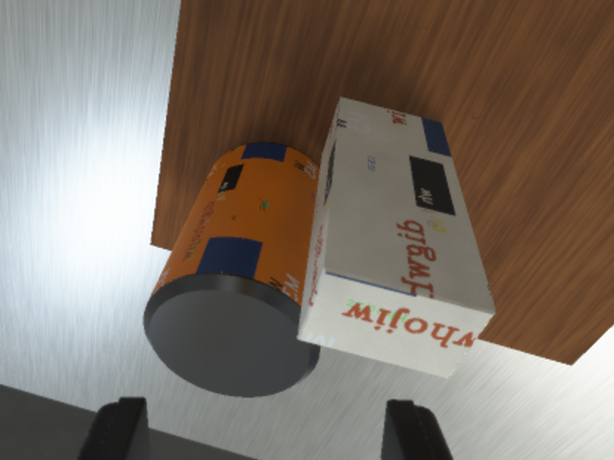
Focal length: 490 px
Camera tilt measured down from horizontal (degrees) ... 51
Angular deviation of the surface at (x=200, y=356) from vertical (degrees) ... 90
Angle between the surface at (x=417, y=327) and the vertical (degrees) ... 90
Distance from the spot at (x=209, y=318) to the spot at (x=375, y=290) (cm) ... 7
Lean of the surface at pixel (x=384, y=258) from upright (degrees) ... 0
